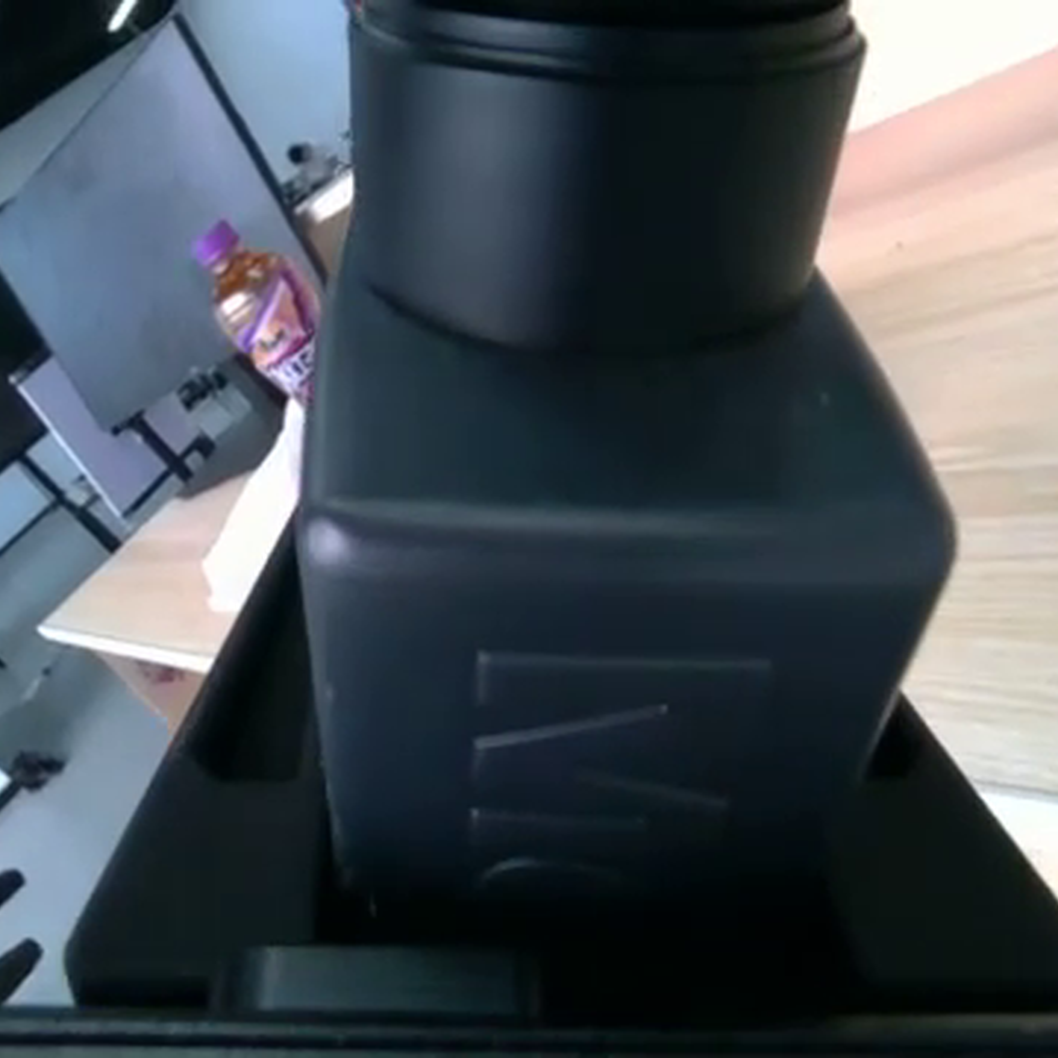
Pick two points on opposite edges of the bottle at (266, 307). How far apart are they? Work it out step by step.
True span ≈ 6.3 cm
Endpoints: (233, 341), (300, 274)
Apparent span = √((300 - 233)² + (341 - 274)²) = 95 px
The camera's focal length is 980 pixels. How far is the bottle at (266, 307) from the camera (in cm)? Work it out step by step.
Distance = focal length · true span / apparent span = 980 · 6.3 / 95 = 65.0 cm
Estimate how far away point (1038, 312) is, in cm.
37.1
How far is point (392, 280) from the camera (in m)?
0.066
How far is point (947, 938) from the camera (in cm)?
6.9
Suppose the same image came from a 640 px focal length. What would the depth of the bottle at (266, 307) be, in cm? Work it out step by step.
Distance = focal length · true span / apparent span = 640 · 6.3 / 95 = 42.4 cm
